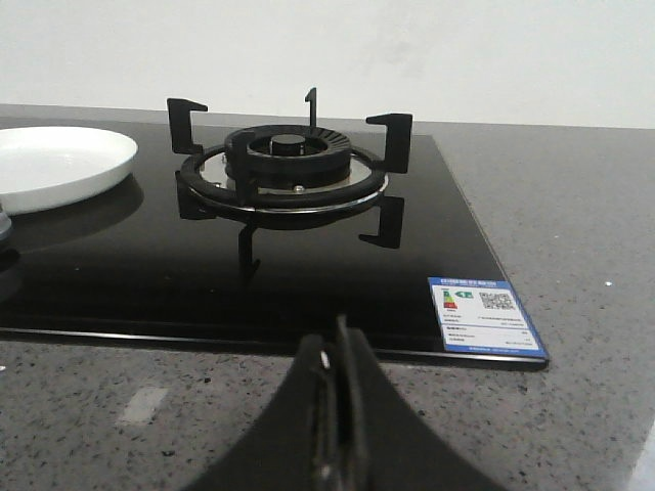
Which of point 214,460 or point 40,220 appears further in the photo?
point 40,220

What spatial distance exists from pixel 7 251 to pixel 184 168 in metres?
0.159

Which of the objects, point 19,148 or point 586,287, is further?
point 19,148

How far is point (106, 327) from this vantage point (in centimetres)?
23.8

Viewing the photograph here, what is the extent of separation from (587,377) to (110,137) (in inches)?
17.55

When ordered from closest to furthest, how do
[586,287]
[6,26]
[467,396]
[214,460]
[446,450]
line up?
[446,450], [214,460], [467,396], [586,287], [6,26]

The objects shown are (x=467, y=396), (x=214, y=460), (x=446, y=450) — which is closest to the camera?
(x=446, y=450)

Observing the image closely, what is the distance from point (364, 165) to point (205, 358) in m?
0.281

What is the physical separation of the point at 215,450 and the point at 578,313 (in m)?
0.200

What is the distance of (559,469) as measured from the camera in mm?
177

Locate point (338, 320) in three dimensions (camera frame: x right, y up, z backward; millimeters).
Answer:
(3, -42, -242)

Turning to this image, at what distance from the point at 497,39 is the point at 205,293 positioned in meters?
0.565

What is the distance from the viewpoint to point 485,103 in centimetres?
69.8

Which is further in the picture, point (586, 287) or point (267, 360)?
point (586, 287)

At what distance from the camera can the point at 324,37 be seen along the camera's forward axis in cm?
67.1

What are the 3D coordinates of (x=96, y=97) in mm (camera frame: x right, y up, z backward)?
(-335, 196, -722)

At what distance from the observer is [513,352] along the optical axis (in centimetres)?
22.9

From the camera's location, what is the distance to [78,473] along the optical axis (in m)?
0.167

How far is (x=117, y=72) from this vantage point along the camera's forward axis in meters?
0.704

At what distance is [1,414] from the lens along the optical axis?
0.190 m

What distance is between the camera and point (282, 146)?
424 mm

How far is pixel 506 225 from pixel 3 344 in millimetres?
321

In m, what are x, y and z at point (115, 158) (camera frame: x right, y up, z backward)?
(-0.199, 0.071, -0.464)
